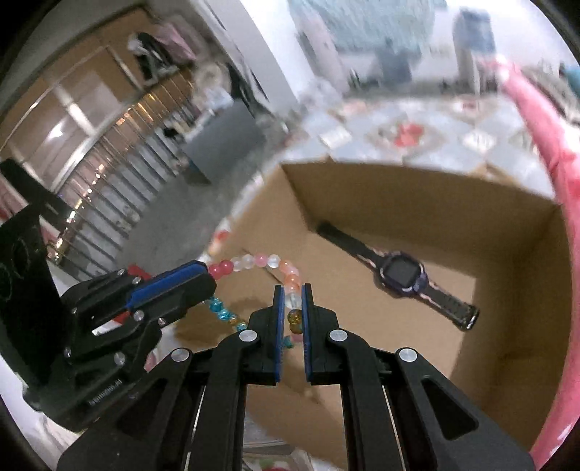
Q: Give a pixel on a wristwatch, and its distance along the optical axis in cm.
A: (x=402, y=275), 19.1 cm
